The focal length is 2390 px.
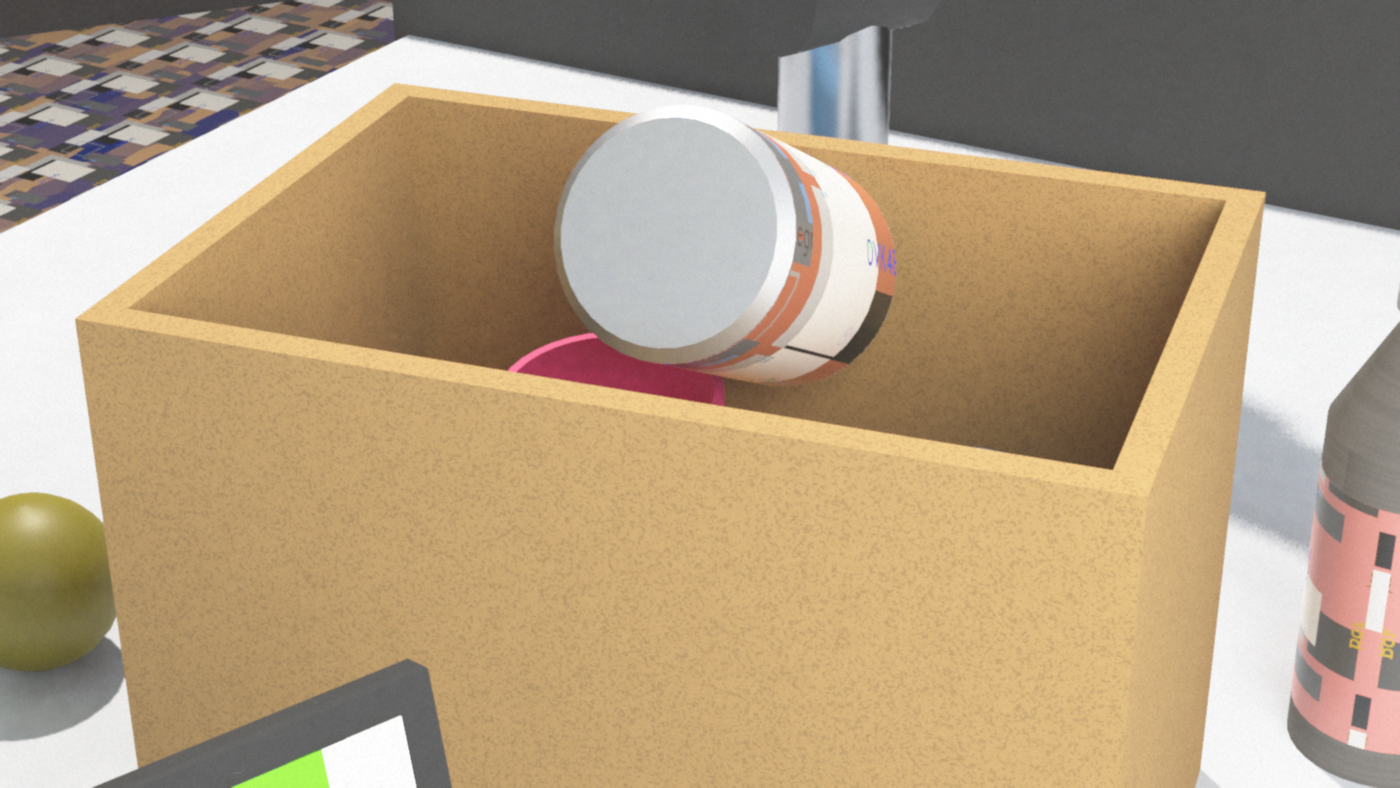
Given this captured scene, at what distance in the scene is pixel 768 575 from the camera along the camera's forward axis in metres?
0.624

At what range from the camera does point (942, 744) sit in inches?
24.75

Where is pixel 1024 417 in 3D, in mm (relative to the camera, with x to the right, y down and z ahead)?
(108, 8, 794)

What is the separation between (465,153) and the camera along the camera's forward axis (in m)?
0.823

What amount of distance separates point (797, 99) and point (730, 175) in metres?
0.503

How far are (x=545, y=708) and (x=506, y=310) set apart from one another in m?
0.213

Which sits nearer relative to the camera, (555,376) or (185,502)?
(185,502)

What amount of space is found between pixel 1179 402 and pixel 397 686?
0.724 ft

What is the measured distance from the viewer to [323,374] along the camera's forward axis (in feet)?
2.116

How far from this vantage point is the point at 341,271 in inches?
31.25

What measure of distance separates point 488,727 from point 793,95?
1.814 ft

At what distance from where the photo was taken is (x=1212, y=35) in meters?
1.267

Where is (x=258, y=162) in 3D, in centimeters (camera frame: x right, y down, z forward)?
(-25.0, -13.1, 135.2)

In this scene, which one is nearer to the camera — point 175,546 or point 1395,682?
point 175,546

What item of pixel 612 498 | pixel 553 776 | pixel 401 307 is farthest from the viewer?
pixel 401 307

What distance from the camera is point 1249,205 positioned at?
28.85 inches

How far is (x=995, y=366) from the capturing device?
789 mm
